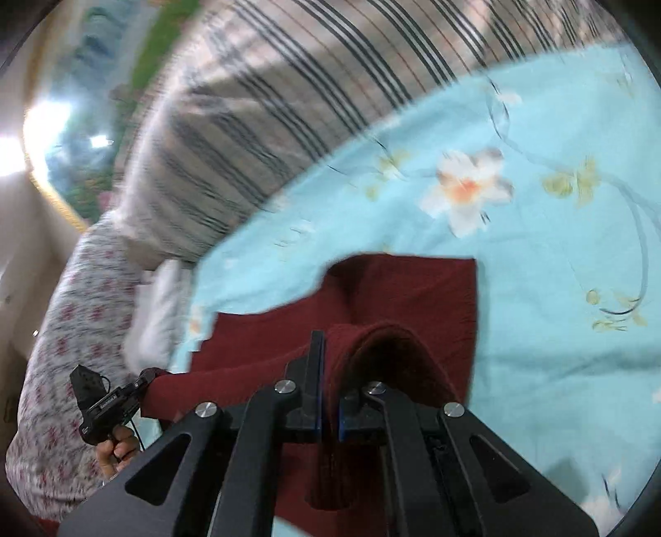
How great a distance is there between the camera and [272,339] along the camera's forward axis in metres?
0.300

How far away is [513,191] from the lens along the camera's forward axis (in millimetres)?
171

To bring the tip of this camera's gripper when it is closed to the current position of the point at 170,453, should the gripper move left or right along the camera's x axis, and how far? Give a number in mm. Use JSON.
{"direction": "left", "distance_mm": 45}

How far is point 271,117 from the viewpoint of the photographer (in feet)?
1.110

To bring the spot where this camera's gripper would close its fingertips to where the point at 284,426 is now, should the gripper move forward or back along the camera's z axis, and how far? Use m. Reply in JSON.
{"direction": "back", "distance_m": 0.063}

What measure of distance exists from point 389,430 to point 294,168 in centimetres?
41.3

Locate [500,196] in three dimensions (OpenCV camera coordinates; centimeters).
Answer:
(15.2, -6.7, 18.0)

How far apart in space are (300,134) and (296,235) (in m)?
0.163

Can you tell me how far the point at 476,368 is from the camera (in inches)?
5.17

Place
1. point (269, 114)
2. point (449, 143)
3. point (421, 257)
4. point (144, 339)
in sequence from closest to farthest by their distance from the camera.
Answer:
1. point (421, 257)
2. point (449, 143)
3. point (269, 114)
4. point (144, 339)

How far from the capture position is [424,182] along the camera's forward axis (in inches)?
9.95

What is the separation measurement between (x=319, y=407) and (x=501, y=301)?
14.1 centimetres

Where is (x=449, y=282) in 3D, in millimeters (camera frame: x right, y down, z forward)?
(93, 8, 179)

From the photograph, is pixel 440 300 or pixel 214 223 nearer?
pixel 440 300

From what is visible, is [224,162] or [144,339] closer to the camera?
[224,162]

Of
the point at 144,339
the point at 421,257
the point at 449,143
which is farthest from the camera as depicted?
the point at 144,339

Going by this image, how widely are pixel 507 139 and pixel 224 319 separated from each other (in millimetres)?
473

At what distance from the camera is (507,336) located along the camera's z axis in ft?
0.417

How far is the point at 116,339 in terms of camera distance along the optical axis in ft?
1.906

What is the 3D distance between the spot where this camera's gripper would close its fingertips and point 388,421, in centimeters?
6.7

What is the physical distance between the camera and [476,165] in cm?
21.0

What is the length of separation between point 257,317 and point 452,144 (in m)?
0.339

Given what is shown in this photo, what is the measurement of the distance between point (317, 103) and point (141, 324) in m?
0.773

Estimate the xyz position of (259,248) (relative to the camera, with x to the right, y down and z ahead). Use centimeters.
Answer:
(-12.5, -4.2, 44.8)

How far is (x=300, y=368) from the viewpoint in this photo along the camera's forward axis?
0.095 m

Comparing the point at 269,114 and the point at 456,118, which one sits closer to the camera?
the point at 456,118

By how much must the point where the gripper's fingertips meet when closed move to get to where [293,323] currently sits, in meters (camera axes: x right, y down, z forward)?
(-0.042, 0.024, 0.161)
